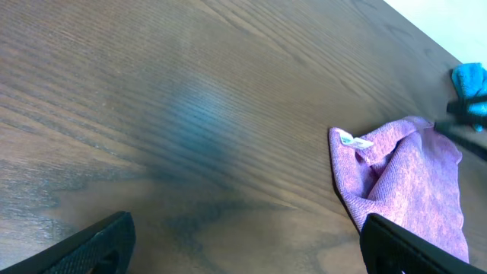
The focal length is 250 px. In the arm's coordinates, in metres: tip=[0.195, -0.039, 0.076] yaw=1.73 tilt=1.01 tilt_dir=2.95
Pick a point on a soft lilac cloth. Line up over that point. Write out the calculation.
Soft lilac cloth: at (396, 176)
Spot straight below the gripper: (178, 240)
Gap right in the picture ≈ 0.218 m
Gap up in the picture ≈ 0.069 m
Picture right, in the arm's axes = (cos(yaw), sin(yaw)) = (cos(1.73), sin(1.73)) = (-0.159, 0.987)
Picture up, in the arm's axes = (-sin(yaw), cos(yaw)) = (-0.987, -0.159)
Move = gap right × picture right + gap up × picture up = 0.218 × (-0.159, 0.987) + 0.069 × (-0.987, -0.159) = (-0.103, 0.204) m
Goal = tip + move = (0.195, -0.039) + (-0.103, 0.204) = (0.092, 0.165) m
Distance to move = √((-0.103)² + 0.204²) = 0.229 m
Already lined up (within 0.02 m)? 0.229 ≥ 0.02, so no
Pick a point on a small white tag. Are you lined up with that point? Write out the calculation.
Small white tag: at (355, 143)
Spot straight below the gripper: (178, 240)
Gap right in the picture ≈ 0.181 m
Gap up in the picture ≈ 0.106 m
Picture right, in the arm's axes = (cos(yaw), sin(yaw)) = (cos(1.73), sin(1.73)) = (-0.159, 0.987)
Picture up, in the arm's axes = (-sin(yaw), cos(yaw)) = (-0.987, -0.159)
Move = gap right × picture right + gap up × picture up = 0.181 × (-0.159, 0.987) + 0.106 × (-0.987, -0.159) = (-0.133, 0.162) m
Goal = tip + move = (0.195, -0.039) + (-0.133, 0.162) = (0.062, 0.123) m
Distance to move = √((-0.133)² + 0.162²) = 0.210 m
Lined up (within 0.02 m)? 0.210 ≥ 0.02, so no
